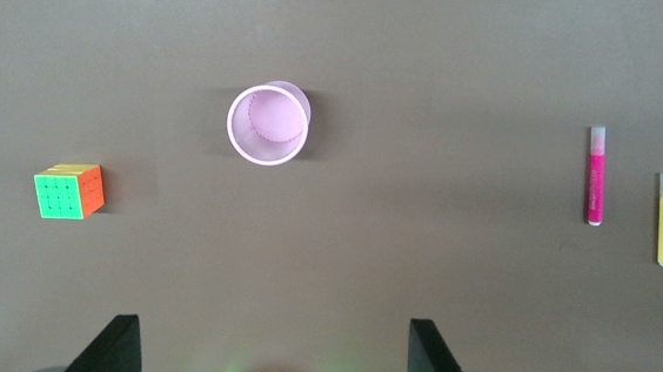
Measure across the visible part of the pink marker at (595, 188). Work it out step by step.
Physical size ≈ 13.0 cm
Opposite edges: (594, 225), (599, 127)
Size in the image = √((599 - 594)² + (225 - 127)²) = 98 px
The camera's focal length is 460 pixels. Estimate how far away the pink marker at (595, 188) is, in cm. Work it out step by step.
Distance = focal length · physical size / size in the image = 460 · 13.0 / 98 = 61.0 cm
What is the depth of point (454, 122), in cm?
58.2
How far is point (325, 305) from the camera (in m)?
0.67
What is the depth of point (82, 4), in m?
0.58
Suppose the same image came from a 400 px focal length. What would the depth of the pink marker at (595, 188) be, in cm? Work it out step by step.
Distance = focal length · physical size / size in the image = 400 · 13.0 / 98 = 53.1 cm
